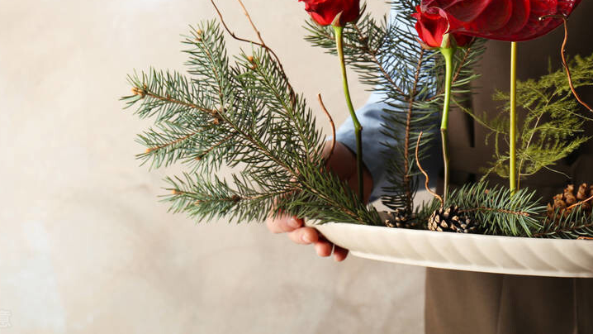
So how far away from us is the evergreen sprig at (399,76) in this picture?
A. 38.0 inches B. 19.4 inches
A
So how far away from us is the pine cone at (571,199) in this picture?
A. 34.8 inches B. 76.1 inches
A
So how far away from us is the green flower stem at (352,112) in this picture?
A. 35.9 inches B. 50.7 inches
A
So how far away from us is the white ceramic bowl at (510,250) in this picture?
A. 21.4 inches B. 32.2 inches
B
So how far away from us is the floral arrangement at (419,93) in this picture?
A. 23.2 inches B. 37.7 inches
B
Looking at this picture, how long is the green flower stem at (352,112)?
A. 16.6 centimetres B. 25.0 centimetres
A
